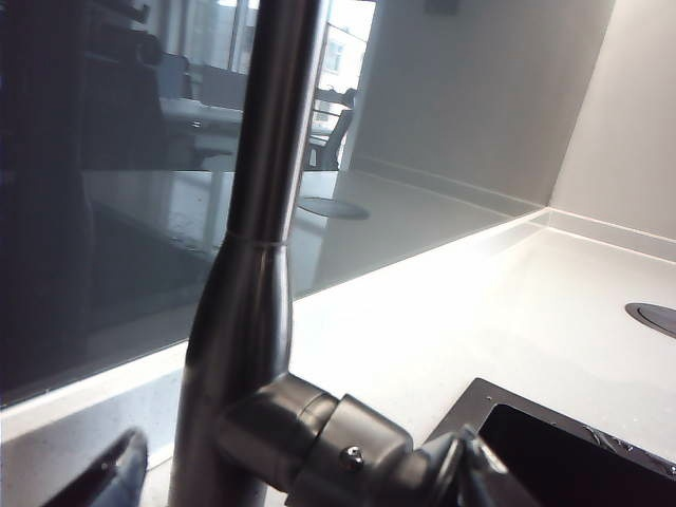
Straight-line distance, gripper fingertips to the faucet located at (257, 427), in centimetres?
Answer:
Close to 9 cm.
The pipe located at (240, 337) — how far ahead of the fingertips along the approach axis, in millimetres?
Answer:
Close to 75 mm.
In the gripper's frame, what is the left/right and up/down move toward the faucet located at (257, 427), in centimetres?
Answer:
Shift 2 cm left and 6 cm down.
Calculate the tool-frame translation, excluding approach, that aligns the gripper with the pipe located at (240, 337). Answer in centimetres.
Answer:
You'd move 3 cm left and 3 cm down.
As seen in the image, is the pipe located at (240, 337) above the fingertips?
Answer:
Yes.
